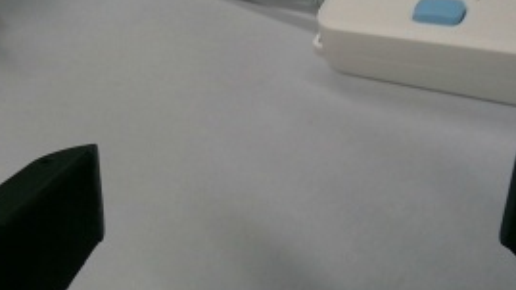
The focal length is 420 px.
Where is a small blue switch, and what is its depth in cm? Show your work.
Pixel: (438, 10)
Opposite edges: (416, 7), (465, 14)
Size in the image = √((465 − 416)² + (14 − 7)²) = 49 px
Actual size ≈ 1.8 cm
Depth = focal length × actual size ÷ size in the image = 420 × 1.8 ÷ 49 = 15.4 cm
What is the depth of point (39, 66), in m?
0.287
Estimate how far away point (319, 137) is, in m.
0.178
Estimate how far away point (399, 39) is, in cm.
16.0
